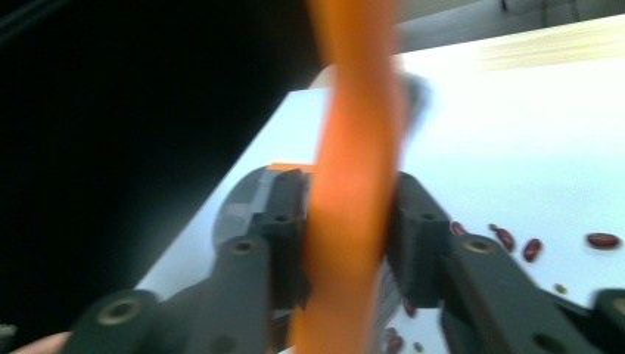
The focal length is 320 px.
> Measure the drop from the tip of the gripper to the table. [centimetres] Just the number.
15.1
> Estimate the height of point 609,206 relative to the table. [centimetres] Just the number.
0.0
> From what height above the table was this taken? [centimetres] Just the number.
22.8
